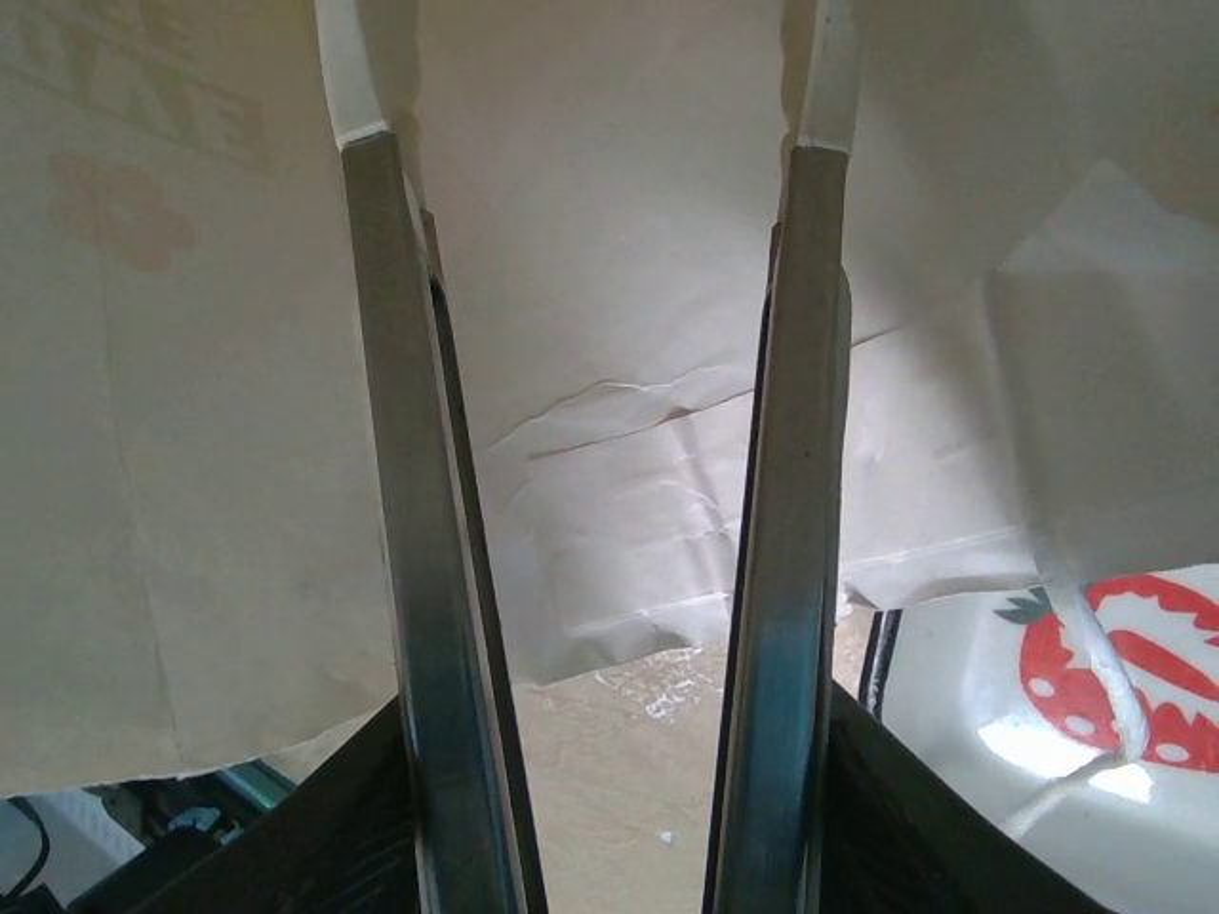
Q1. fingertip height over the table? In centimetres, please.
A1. Approx. 11.3 centimeters.

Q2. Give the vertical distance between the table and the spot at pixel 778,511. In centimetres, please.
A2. Approx. 11.9 centimeters.

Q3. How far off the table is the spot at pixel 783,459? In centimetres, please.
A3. Approx. 11.6 centimeters.

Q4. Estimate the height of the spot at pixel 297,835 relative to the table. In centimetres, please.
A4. Approx. 15.6 centimeters.

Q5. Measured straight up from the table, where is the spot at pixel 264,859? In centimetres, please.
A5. Approx. 15.9 centimeters.

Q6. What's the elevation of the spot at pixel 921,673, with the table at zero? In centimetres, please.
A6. Approx. 0.0 centimeters.

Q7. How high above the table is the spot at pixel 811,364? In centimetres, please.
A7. Approx. 11.0 centimeters.

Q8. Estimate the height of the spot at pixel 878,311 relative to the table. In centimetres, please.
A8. Approx. 0.0 centimeters.

